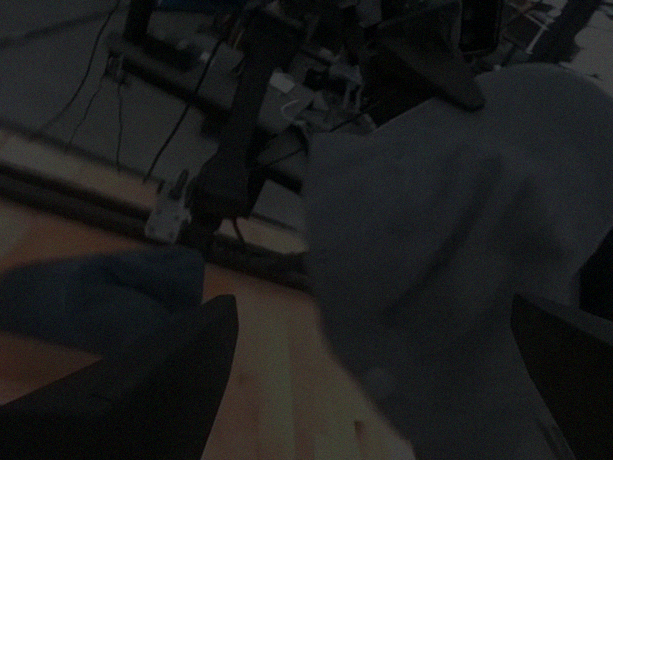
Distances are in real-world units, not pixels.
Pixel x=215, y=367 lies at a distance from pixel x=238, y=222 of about 0.761 m.
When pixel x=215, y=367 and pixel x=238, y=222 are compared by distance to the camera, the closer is pixel x=215, y=367.
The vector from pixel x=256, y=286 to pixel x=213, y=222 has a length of 0.131 m.
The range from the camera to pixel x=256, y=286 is 0.723 m.
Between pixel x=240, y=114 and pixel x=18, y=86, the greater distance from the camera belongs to pixel x=18, y=86.
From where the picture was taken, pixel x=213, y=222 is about 0.702 m away.
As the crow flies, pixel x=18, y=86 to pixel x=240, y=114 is 2.733 m.
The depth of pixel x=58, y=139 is 2.396 m.
